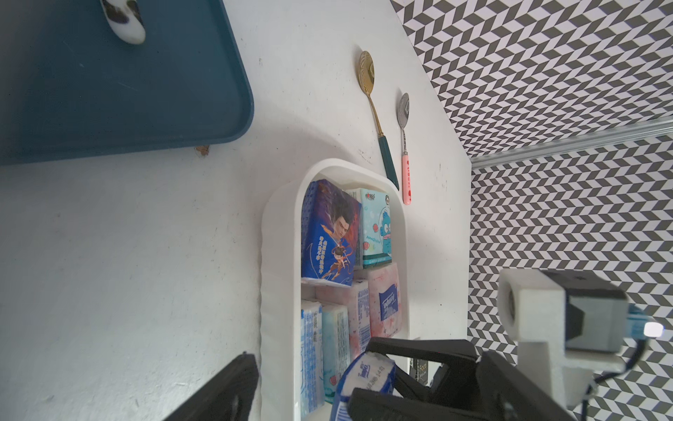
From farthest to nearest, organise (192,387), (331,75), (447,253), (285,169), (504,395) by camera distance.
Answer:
(447,253)
(331,75)
(285,169)
(192,387)
(504,395)

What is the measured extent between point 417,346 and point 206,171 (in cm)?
20.3

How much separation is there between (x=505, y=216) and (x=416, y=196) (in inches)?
19.35

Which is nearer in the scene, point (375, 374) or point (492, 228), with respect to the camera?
point (375, 374)

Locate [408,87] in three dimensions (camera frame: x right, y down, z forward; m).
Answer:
(0.108, -0.245, 0.458)

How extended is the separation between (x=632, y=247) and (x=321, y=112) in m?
0.86

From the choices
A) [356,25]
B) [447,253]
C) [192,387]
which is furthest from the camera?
[447,253]

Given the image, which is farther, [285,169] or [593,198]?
[593,198]

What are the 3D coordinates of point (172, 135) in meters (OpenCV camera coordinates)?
(-0.122, -0.055, 0.159)

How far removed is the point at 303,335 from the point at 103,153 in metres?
0.16

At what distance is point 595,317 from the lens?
0.364 ft

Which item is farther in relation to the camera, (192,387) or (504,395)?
(192,387)

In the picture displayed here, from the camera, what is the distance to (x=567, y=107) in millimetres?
613

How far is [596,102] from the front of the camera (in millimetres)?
589

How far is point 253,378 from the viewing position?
0.10 meters

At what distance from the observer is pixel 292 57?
24.5 centimetres

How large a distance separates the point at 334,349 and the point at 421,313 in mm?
317

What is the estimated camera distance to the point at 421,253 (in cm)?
48.6

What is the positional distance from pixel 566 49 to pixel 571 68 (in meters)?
0.06

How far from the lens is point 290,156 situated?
240 millimetres

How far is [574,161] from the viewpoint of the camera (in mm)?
709

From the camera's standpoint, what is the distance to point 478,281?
801 millimetres

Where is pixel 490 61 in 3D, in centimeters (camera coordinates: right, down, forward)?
(30.2, -33.2, 51.8)
